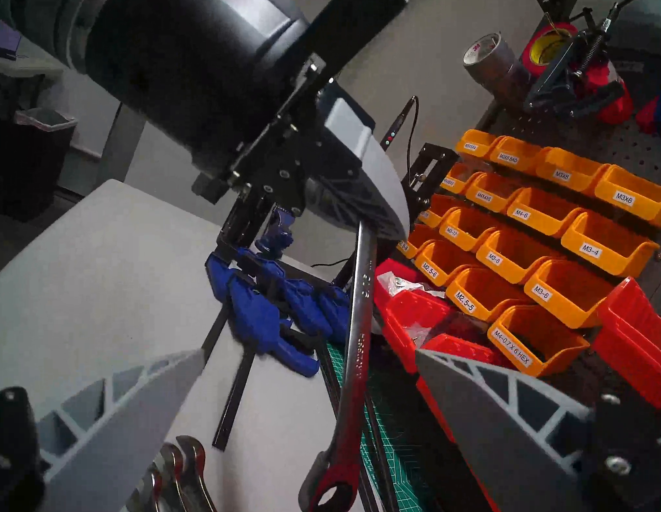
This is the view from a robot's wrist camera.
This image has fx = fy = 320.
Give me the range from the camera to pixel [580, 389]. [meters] 0.359 meters
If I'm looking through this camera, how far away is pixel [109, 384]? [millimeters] 67 millimeters
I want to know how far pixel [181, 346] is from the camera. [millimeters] 331 millimeters
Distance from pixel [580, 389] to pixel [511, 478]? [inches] 16.8 inches
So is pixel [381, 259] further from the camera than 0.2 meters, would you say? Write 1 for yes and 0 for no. 1
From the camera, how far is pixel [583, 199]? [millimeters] 435 millimeters
